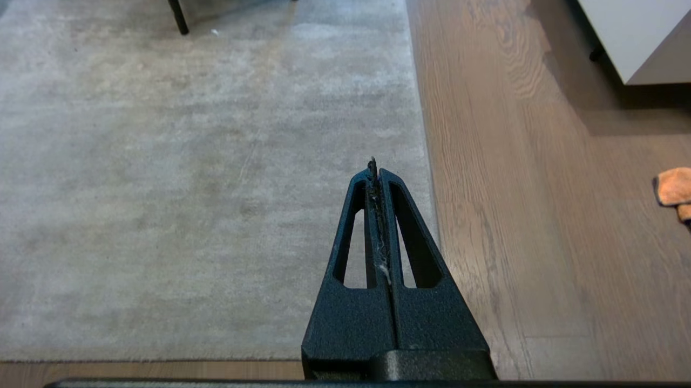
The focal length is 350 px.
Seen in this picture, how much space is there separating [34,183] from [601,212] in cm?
140.2

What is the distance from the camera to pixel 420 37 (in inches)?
43.33

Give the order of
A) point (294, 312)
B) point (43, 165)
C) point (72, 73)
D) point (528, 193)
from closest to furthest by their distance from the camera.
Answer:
point (294, 312), point (528, 193), point (43, 165), point (72, 73)

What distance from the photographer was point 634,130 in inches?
35.43

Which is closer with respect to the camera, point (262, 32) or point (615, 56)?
point (615, 56)

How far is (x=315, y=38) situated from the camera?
3.660 ft

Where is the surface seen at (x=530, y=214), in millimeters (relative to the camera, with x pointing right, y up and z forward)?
(426, -32, 800)

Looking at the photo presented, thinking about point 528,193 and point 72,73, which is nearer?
point 528,193

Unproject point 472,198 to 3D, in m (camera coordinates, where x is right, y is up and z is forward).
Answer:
(0.301, 0.006, 0.828)

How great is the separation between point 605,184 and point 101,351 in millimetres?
1187

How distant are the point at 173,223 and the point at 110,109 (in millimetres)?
461

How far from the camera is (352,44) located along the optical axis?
1092mm

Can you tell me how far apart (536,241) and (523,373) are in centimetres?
29.0

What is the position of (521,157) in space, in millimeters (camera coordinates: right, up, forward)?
(444, 111, 874)

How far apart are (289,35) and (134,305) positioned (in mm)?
898

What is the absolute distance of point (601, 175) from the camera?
2.751ft

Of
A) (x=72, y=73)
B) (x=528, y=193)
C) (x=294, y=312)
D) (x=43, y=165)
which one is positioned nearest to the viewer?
(x=294, y=312)

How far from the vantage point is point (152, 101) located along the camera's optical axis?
1.014 m

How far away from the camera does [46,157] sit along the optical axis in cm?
93.1

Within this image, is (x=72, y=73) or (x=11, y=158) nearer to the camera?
(x=11, y=158)

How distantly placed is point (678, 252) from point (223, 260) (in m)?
0.991

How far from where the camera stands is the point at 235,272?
76.5 cm

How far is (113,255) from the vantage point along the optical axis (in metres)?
0.794
